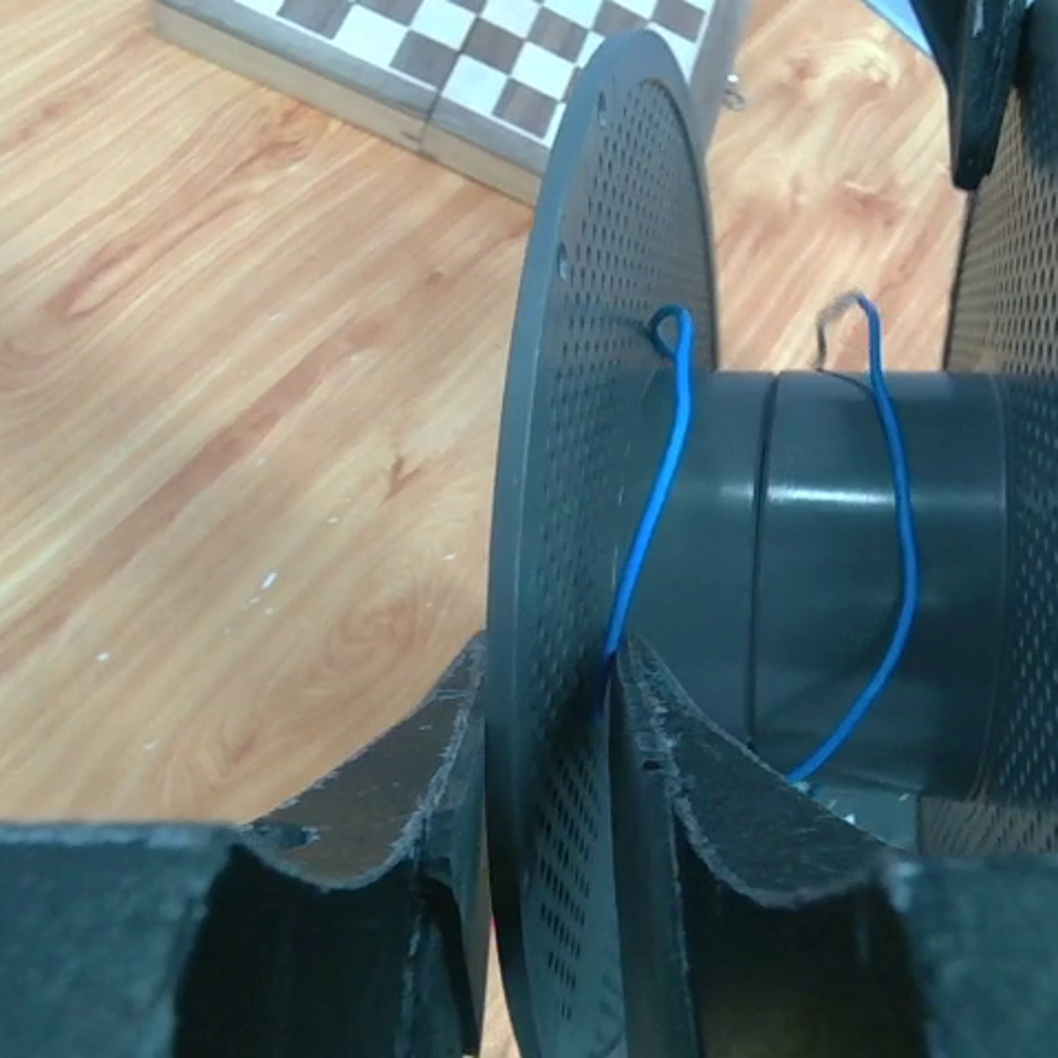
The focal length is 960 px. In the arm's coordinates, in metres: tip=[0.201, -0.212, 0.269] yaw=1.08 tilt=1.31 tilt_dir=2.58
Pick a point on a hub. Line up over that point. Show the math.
Hub: pixel (810, 574)
Where the gripper would land: (559, 649)
Offset right in the image ~ 0.042 m
Offset up in the image ~ 0.015 m
Image right, in the arm's axes = (cos(yaw), sin(yaw)) = (cos(1.08), sin(1.08)) = (0.471, 0.882)
Image up, in the arm's axes = (-sin(yaw), cos(yaw)) = (-0.882, 0.471)
Move = offset right * image right + offset up * image up = 0.042 * (0.471, 0.882) + 0.015 * (-0.882, 0.471) = (0.007, 0.044) m
Target = tip + move = (0.201, -0.212) + (0.007, 0.044) = (0.208, -0.168) m
Length of the move = sqrt(0.007**2 + 0.044**2) = 0.045 m
Lined up already (within 0.02 m)? 0.045 >= 0.02, so no
